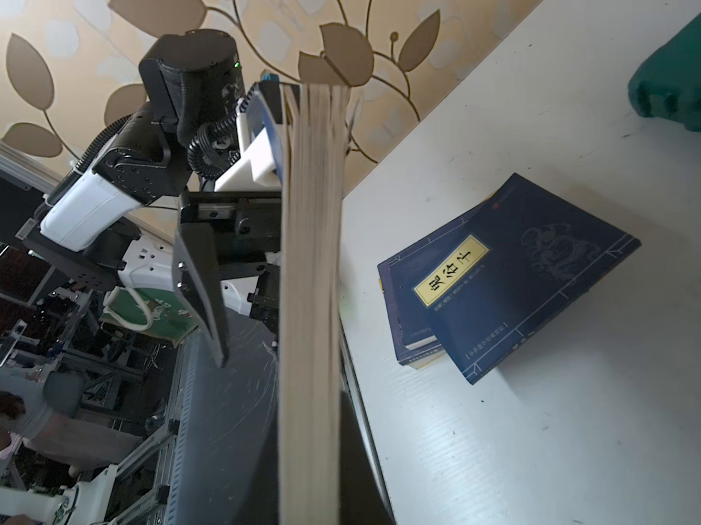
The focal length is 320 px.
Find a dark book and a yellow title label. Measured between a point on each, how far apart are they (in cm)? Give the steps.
Dark book: at (479, 283), depth ~ 35.4 cm
Yellow title label: at (469, 253), depth ~ 38.1 cm
Gap across the image ~ 2.9 cm
Depth gap = 38.1 - 35.4 = 2.7 cm
Distance = sqrt(gap across the image**2 + depth gap**2) = sqrt(2.9**2 + 2.7**2) = 4.0 cm
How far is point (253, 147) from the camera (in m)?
0.189
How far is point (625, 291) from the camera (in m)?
0.296
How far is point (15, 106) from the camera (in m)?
0.600
